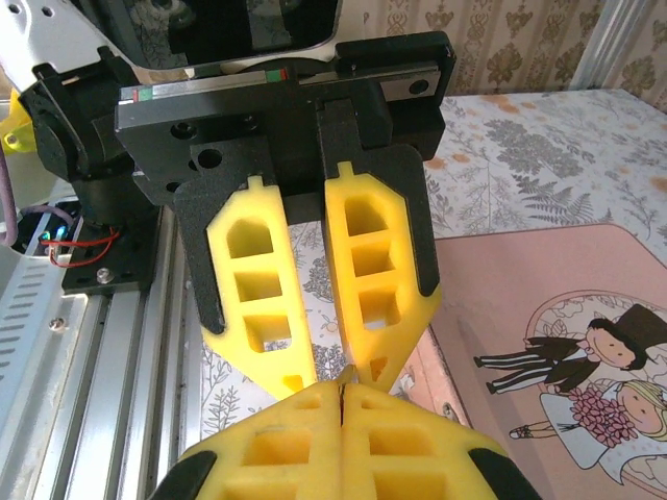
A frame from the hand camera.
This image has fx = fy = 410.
In this photo, does the surface at x=493, y=243 lie less than 0.2 metres from the point the shot was taken from?
=> No
What is the distance between the camera and the surface at x=592, y=50 in metres?
=> 0.727
Please compute the straight-line distance between the surface at x=282, y=246 and the surface at x=271, y=463. (Unit: metres)
=> 0.054
Estimate how far from the lens the surface at x=79, y=481 is. (Unit: metres)
=> 0.241
For the log: distance between the surface at x=602, y=372 and the surface at x=592, y=50 in metres?
=> 0.743
Along the viewing direction, how far away is the surface at x=602, y=372 in metres?
=> 0.209
Looking at this photo, would you say the surface at x=271, y=463 is nearer to the camera than the surface at x=282, y=246?
=> Yes
